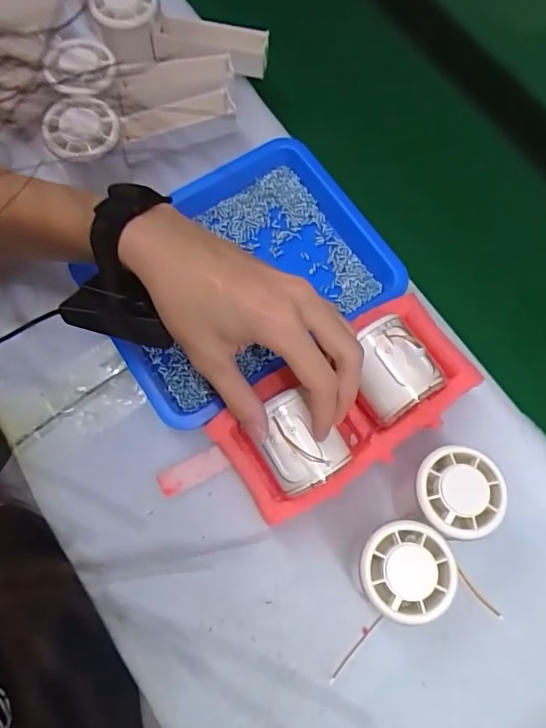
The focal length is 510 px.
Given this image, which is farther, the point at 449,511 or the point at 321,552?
the point at 321,552

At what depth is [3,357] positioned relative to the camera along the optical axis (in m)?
0.384

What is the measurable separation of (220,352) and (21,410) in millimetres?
185

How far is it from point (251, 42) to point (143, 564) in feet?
1.420

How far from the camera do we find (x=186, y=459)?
0.374 meters

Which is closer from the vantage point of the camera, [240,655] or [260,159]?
[240,655]

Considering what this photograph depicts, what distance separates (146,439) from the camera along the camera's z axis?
1.245ft

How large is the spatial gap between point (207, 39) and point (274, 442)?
36.4 centimetres

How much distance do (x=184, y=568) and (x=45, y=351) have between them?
0.627 feet

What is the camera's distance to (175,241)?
29.0 centimetres

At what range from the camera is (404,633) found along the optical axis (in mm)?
348

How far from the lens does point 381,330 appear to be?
343 millimetres

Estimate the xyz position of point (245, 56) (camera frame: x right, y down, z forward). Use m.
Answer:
(-0.024, -0.269, 0.448)

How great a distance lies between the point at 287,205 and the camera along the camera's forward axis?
0.437m

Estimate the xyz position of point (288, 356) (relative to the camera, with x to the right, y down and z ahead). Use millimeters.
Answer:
(8, -4, 278)

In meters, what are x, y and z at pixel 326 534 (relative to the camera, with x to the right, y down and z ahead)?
(0.039, 0.122, 0.366)

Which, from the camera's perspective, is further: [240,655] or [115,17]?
[115,17]

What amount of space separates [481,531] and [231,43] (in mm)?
436

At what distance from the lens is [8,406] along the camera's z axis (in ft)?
1.248

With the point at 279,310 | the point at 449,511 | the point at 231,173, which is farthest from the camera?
the point at 231,173

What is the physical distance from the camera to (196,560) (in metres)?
0.356

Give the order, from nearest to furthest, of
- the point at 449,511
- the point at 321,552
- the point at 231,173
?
the point at 449,511, the point at 321,552, the point at 231,173

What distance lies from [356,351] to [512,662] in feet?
0.783
